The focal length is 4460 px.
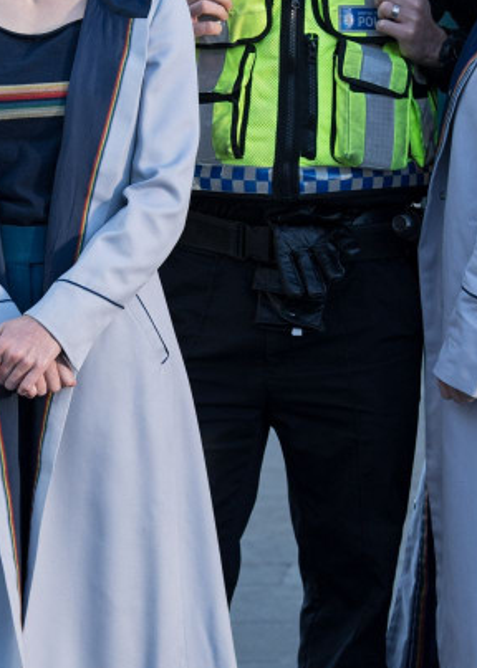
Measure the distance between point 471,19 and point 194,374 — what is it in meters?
0.97

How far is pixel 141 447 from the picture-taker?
8.07 meters

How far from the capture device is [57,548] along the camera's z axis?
798 centimetres

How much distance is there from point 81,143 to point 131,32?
27 centimetres

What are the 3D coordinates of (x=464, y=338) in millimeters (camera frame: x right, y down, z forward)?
(414, 8, 8177)

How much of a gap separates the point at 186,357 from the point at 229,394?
0.37 ft

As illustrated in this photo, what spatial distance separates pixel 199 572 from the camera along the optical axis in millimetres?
8227

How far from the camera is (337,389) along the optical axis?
8.77 metres

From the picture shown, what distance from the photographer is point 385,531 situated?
893 centimetres

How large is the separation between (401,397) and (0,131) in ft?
3.91

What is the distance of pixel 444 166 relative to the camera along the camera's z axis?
28.2ft

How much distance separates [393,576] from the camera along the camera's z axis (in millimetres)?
9036

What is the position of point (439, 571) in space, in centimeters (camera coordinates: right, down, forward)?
(39, 46, 864)

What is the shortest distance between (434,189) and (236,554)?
35.8 inches

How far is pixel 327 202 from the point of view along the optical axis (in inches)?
344

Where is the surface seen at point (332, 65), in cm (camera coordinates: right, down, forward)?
(18, -53, 869)

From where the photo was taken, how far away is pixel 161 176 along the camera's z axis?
8.10 m

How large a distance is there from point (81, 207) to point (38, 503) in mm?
548
